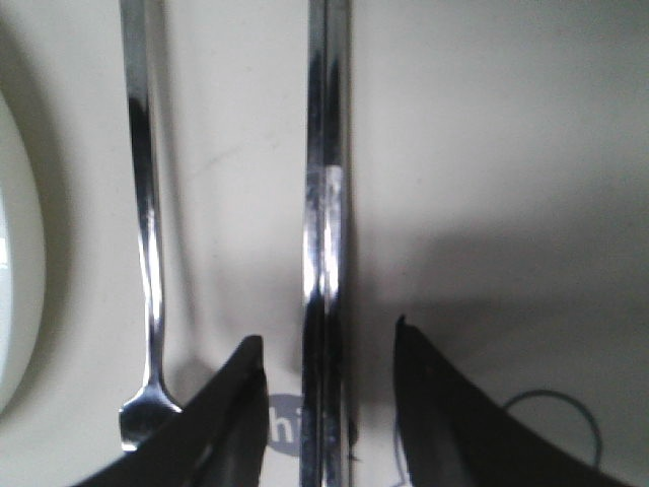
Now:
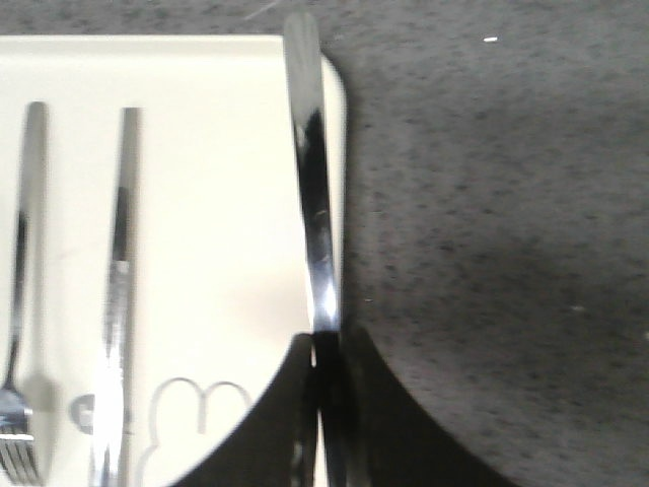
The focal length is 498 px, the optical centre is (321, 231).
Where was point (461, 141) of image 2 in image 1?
out of view
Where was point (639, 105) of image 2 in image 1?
out of view
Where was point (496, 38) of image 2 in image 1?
out of view
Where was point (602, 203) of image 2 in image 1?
out of view
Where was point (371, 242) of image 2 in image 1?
out of view
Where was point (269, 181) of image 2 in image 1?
out of view
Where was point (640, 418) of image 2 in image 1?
out of view
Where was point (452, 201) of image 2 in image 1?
out of view
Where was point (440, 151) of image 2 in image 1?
out of view
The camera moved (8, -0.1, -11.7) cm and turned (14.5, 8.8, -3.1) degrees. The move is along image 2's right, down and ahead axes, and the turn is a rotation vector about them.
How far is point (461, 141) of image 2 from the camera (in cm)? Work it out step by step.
Match in image 1: out of view, so can't triangulate
Depth ≈ 22.4 cm
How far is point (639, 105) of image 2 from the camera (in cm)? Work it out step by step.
Match in image 1: out of view, so can't triangulate
Depth ≈ 21.4 cm
